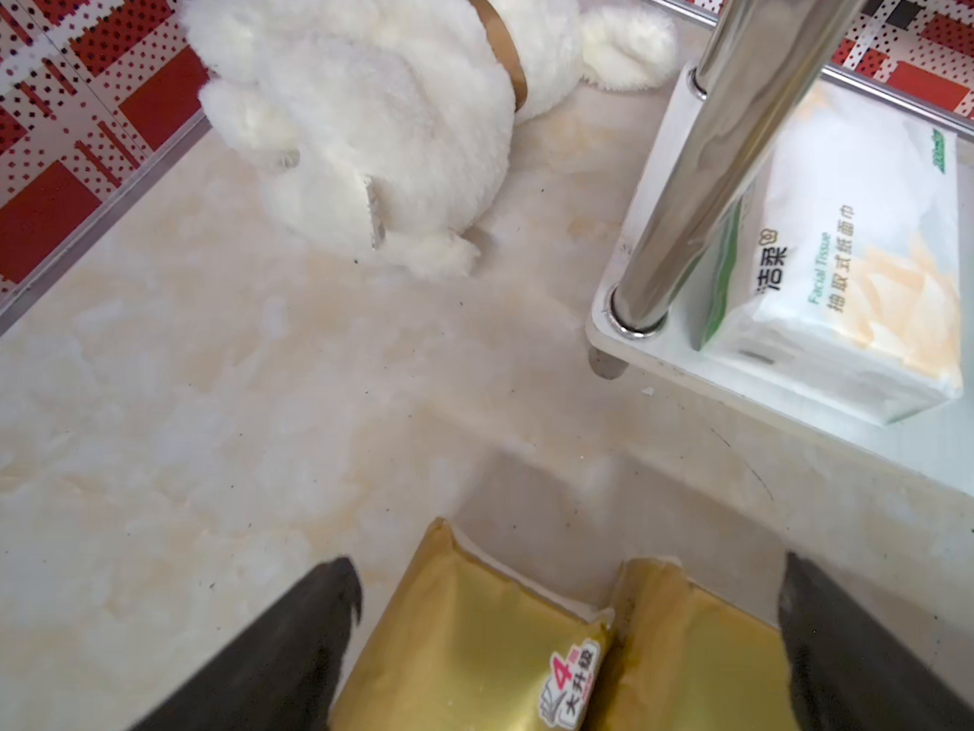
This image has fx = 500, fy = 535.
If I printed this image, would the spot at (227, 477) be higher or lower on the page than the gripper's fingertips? higher
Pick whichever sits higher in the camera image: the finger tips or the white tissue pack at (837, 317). the white tissue pack at (837, 317)
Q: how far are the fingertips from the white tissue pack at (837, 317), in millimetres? 145 millimetres
